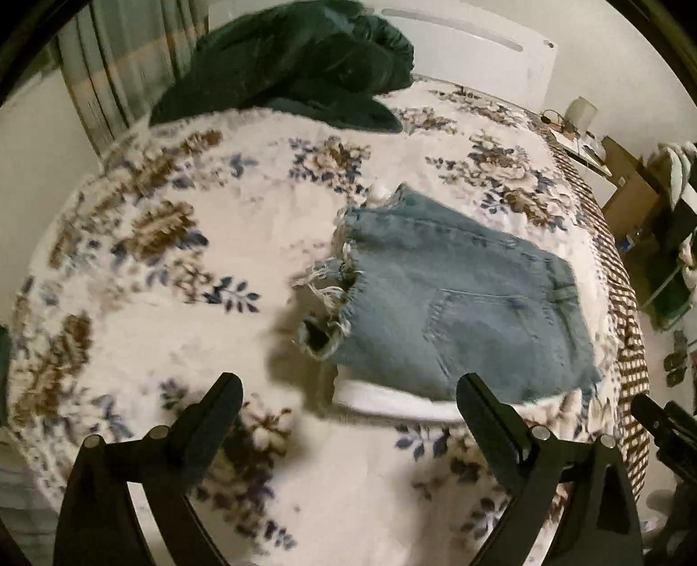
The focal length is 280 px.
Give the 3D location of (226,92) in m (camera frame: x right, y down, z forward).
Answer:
(-0.362, -0.577, 0.611)

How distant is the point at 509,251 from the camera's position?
27.7 cm

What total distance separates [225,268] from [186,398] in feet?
0.673

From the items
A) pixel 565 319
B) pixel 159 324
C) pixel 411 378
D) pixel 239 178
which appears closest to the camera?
pixel 411 378

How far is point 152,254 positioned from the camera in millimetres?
402

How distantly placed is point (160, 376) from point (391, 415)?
32.2cm

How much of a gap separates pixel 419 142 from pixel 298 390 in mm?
636

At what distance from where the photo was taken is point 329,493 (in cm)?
25.3

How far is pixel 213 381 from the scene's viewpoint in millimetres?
311

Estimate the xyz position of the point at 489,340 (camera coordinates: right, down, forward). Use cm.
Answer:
(12.7, 5.0, 21.8)

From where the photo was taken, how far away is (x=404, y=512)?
240mm

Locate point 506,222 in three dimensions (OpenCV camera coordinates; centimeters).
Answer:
(32.6, -12.7, 48.8)

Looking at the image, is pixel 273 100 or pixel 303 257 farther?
pixel 273 100

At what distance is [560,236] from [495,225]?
197mm

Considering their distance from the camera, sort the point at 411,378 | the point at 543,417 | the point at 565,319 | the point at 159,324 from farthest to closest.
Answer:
the point at 159,324 > the point at 543,417 > the point at 565,319 > the point at 411,378

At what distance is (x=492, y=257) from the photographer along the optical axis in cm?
27.3

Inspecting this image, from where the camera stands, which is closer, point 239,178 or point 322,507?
point 322,507

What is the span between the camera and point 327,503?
24.6 cm

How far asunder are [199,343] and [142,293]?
6.18 inches

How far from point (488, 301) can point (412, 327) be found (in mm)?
99

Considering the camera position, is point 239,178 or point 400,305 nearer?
point 400,305

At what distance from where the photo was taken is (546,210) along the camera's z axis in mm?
530

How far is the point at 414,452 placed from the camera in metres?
0.280
